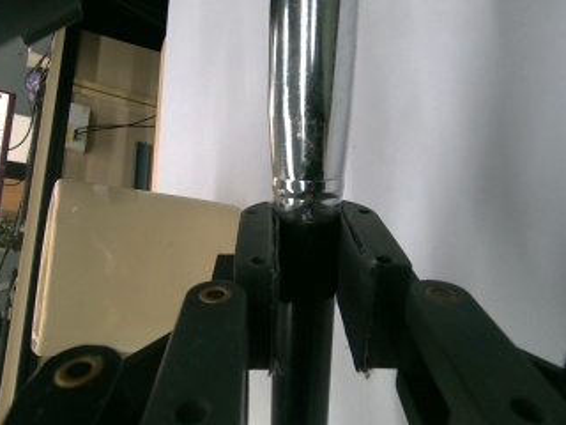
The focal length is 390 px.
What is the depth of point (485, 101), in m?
0.12
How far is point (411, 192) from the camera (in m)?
0.14
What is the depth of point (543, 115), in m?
0.11
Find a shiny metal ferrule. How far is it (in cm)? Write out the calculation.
Location: (313, 23)
Edges: (270, 110), (348, 112)
Size in the image = √((348 - 270)² + (112 - 110)²) = 78 px
Actual size ≈ 1.6 cm
Depth = focal length × actual size / size in the image = 390 × 1.6 / 78 = 8.0 cm
